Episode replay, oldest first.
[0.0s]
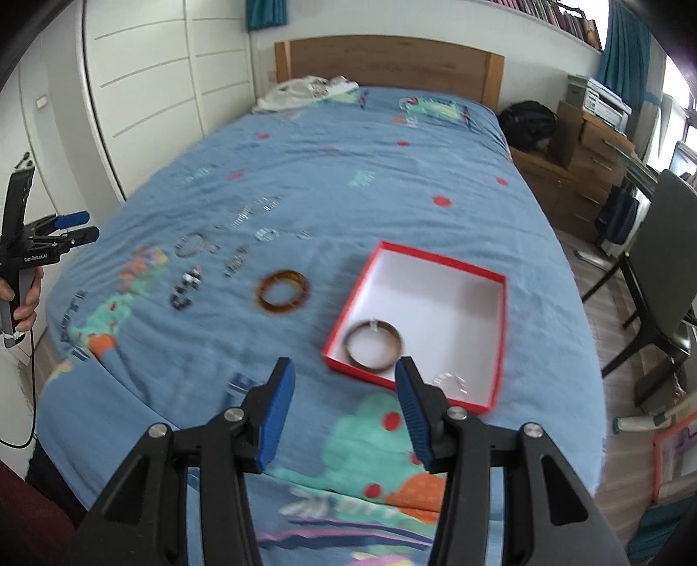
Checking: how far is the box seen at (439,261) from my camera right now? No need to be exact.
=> Approximately 15 inches.
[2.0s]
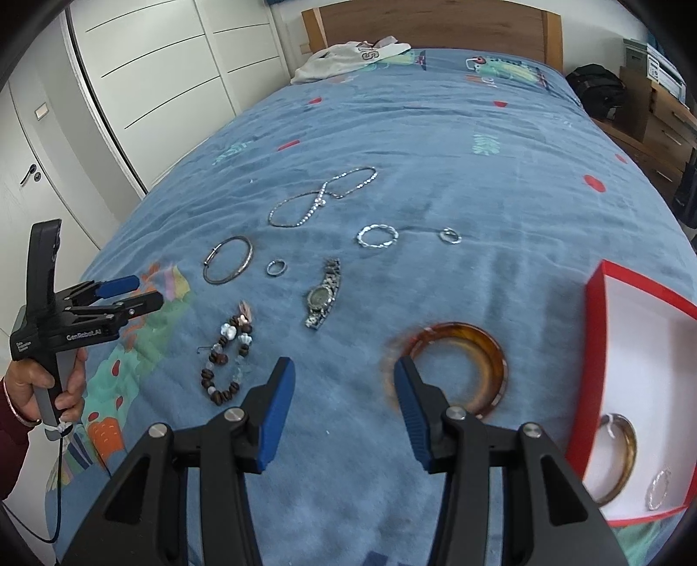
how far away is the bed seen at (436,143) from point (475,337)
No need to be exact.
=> Approximately 13 inches.
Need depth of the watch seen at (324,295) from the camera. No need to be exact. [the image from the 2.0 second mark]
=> Approximately 9 inches.
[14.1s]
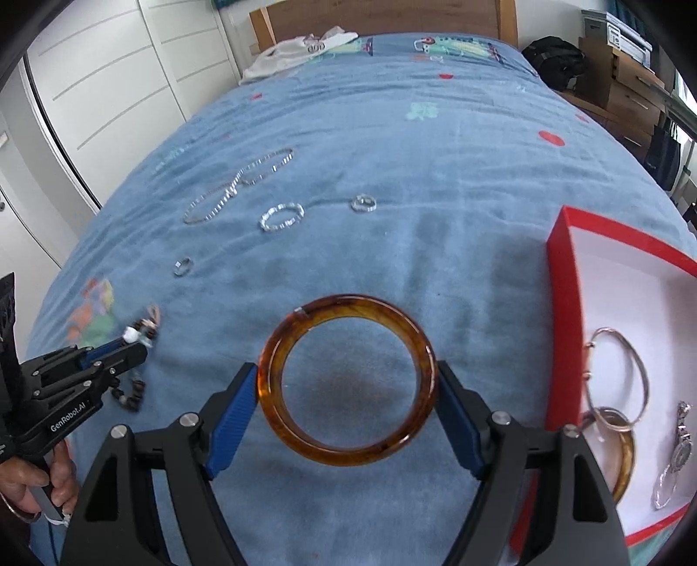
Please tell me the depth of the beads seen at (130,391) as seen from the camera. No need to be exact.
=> Approximately 6 inches.
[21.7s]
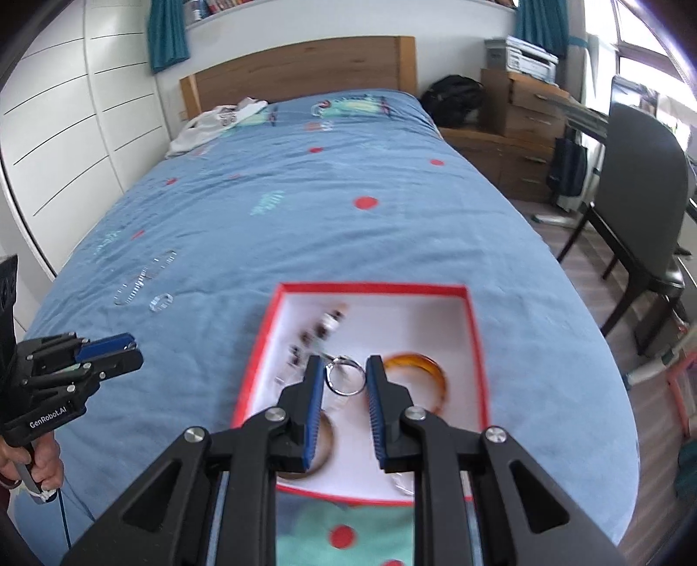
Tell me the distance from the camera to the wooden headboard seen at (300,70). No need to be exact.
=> Approximately 47 inches.
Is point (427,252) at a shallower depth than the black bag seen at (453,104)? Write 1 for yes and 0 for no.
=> 1
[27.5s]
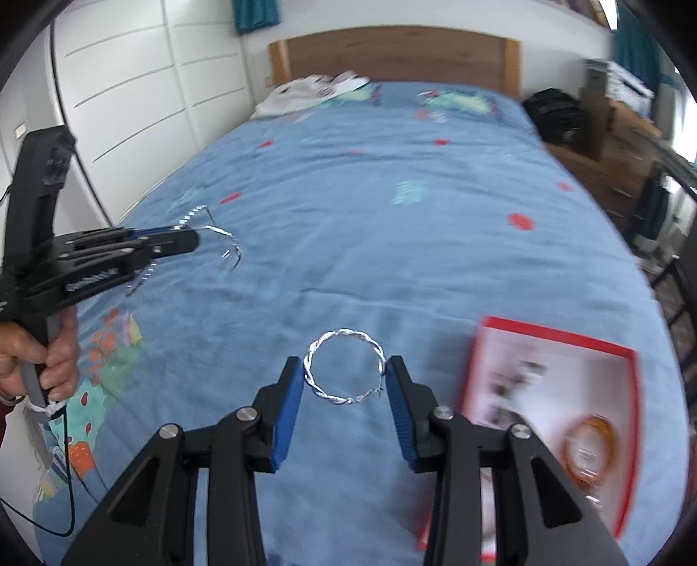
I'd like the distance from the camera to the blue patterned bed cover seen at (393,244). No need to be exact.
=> Approximately 13 inches.
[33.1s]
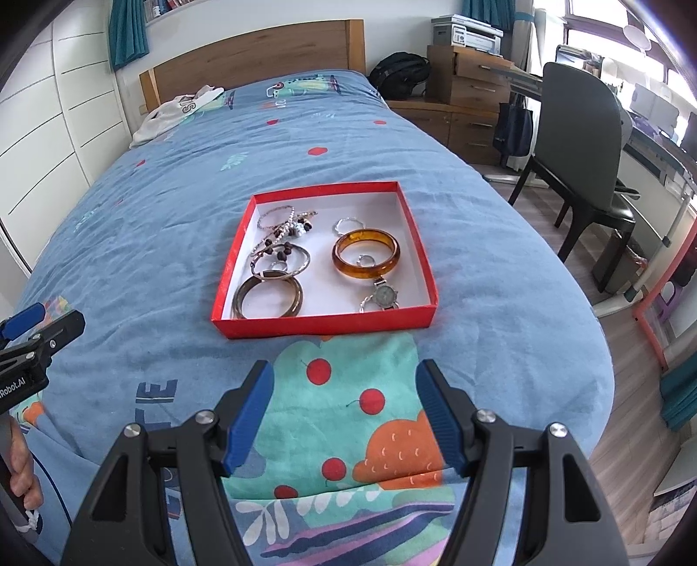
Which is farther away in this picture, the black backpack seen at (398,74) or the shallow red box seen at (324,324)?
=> The black backpack.
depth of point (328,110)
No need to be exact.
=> Approximately 32 inches.
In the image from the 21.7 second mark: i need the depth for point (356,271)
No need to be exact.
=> Approximately 14 inches.
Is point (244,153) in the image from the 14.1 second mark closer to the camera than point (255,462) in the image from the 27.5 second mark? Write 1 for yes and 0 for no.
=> 0
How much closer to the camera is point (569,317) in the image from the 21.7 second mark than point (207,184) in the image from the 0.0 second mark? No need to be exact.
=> 15 inches.
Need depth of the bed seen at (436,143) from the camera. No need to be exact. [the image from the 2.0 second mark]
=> Approximately 14 inches.
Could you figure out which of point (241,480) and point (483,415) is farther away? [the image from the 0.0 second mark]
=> Point (483,415).
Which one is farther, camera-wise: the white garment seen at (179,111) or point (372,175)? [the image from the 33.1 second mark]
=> The white garment seen at (179,111).
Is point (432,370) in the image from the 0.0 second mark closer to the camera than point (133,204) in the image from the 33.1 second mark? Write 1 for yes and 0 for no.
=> 1
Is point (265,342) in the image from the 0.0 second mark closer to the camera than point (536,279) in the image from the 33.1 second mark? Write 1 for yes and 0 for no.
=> 0
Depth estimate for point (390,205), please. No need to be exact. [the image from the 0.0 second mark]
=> Approximately 21 inches.
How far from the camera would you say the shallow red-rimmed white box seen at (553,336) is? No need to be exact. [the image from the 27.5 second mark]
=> Approximately 8 inches.
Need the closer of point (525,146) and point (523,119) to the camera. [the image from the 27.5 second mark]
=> Point (525,146).
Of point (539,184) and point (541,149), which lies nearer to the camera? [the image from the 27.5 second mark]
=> Point (539,184).
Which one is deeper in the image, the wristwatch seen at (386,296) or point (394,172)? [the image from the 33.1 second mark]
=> Point (394,172).
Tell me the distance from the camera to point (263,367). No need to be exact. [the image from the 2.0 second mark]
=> Approximately 8 inches.
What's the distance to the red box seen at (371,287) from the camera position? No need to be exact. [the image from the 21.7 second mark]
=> Approximately 11 inches.
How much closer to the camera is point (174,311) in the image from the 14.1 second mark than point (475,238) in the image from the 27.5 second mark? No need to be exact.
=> 6 inches.
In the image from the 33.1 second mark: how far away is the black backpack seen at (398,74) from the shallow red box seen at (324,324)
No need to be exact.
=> Approximately 66 inches.
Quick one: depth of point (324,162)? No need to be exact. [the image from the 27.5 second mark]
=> Approximately 22 inches.
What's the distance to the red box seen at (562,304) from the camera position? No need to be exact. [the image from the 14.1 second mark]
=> Approximately 5 inches.
